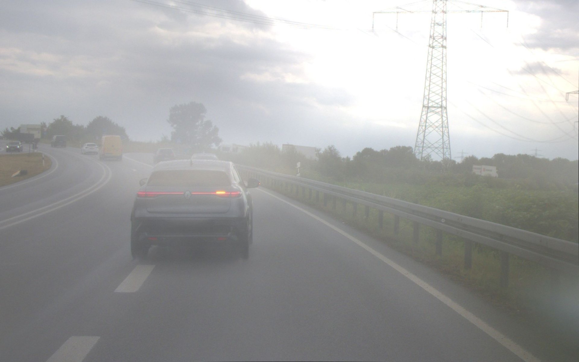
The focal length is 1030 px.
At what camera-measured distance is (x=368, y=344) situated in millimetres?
8724

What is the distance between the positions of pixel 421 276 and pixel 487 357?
5.71 m

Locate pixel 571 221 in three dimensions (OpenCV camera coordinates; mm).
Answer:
(6151, 956, 22391)

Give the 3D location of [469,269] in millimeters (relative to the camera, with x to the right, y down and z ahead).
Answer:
(2633, 1330, 14969)

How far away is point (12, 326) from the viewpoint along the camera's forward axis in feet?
31.2

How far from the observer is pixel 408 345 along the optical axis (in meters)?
8.68

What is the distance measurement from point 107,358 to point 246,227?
614 centimetres

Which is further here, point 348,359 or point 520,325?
point 520,325

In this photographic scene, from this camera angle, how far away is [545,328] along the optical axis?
31.8 feet

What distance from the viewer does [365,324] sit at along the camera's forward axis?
977cm

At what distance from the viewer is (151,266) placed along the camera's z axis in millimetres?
14062

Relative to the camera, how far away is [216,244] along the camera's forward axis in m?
14.1

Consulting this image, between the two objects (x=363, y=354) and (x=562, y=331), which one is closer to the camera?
(x=363, y=354)

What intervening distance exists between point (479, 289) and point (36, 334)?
577cm

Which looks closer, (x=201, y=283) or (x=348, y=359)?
(x=348, y=359)

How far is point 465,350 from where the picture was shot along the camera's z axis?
27.7ft

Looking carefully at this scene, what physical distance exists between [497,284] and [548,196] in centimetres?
1128

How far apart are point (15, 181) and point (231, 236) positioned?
4086 cm

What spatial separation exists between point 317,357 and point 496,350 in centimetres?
150

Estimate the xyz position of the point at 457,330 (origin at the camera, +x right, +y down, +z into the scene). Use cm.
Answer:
(154, 138, 938)

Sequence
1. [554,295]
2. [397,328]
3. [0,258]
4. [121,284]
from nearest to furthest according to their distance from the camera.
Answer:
[397,328], [554,295], [121,284], [0,258]

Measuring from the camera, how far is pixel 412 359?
8012 millimetres

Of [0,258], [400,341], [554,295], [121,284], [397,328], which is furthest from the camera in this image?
[0,258]
